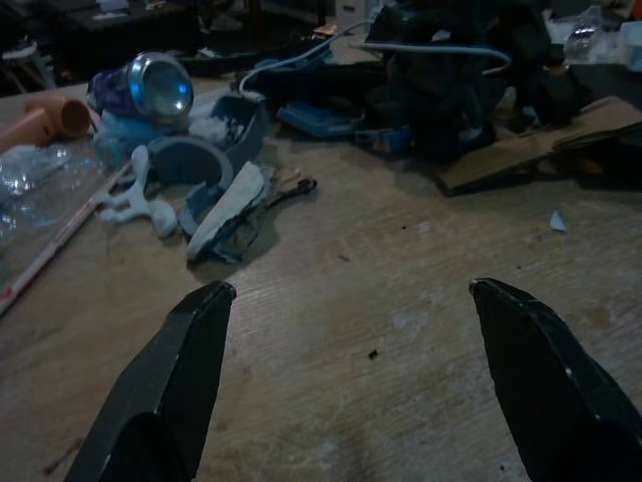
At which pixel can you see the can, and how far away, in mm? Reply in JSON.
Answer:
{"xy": [156, 88], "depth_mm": 385}

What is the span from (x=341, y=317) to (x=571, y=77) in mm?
273

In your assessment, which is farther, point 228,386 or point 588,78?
point 588,78

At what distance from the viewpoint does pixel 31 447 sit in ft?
0.659

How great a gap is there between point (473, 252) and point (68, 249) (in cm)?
30.3

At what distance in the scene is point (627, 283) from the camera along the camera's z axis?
0.257m

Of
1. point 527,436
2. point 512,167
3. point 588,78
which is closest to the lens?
point 527,436

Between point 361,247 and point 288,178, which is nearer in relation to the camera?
point 361,247

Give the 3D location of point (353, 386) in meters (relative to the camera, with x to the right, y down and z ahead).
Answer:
(0.015, 0.077, 0.216)

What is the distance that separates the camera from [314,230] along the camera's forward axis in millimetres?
313

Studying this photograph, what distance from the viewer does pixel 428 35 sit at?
1.062ft

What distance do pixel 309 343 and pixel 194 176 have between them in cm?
20.0

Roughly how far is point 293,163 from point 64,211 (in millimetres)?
202

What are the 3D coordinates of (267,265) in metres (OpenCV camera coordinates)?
(-0.041, 0.018, 0.288)

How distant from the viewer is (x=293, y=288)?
270 millimetres

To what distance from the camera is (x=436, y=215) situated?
1.043 feet

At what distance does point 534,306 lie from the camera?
0.287 feet

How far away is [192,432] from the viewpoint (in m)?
0.075
